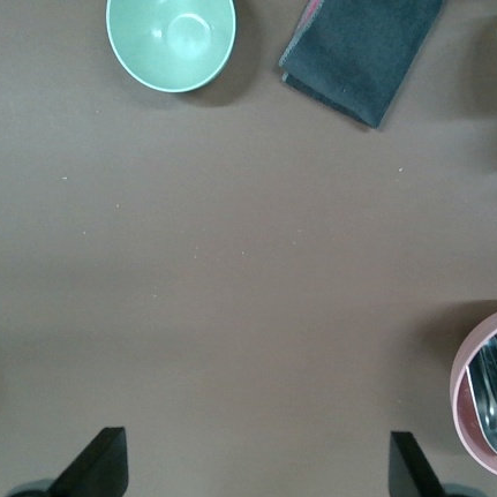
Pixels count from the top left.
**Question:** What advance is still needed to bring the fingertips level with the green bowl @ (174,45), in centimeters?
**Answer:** Roughly 31.7 cm.

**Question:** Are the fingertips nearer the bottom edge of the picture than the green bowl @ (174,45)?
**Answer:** Yes.

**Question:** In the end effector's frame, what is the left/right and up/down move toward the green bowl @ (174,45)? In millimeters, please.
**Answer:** 104 mm to the left / 261 mm up.

